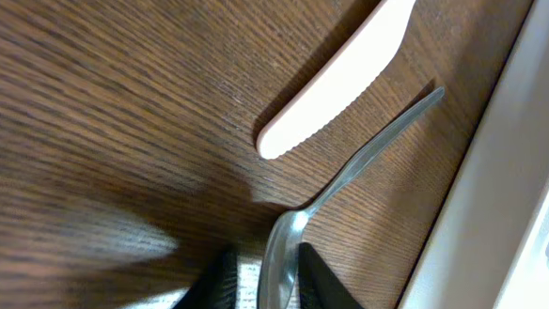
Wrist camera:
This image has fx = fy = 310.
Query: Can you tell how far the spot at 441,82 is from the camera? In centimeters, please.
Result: Approx. 15.5 centimeters
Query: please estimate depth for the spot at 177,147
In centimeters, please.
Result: Approx. 7.8 centimeters
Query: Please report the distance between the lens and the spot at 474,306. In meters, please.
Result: Approx. 0.154 meters
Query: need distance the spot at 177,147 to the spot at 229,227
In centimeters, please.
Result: Approx. 3.2 centimeters
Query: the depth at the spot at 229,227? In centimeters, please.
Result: Approx. 9.5 centimeters
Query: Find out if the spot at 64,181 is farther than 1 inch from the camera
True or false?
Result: True
